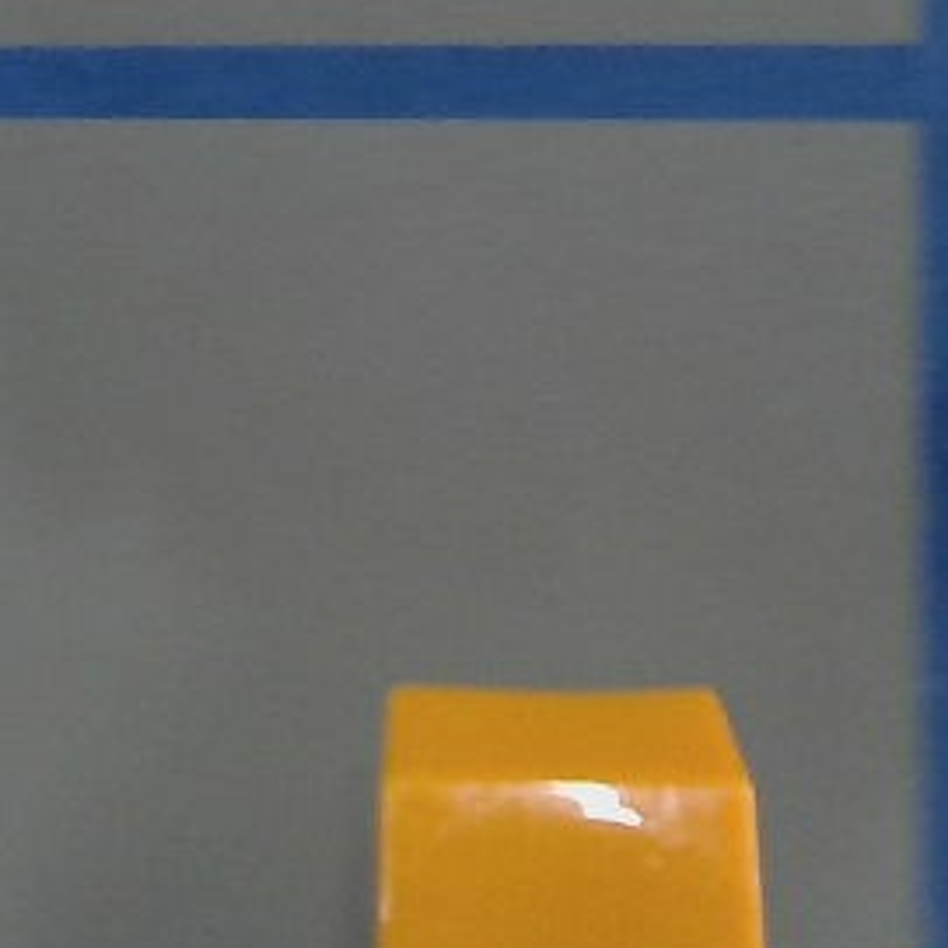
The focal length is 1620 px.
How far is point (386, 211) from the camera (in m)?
0.220
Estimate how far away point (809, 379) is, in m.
0.215
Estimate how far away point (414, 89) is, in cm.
21.9
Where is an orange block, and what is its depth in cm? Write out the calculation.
Pixel: (571, 879)
Edge pixels: (379, 899), (760, 899)
Size in the image = 760 - 379 = 381 px
True size ≈ 3.1 cm
Depth = focal length · true size / size in the image = 1620 · 3.1 / 381 = 13.2 cm
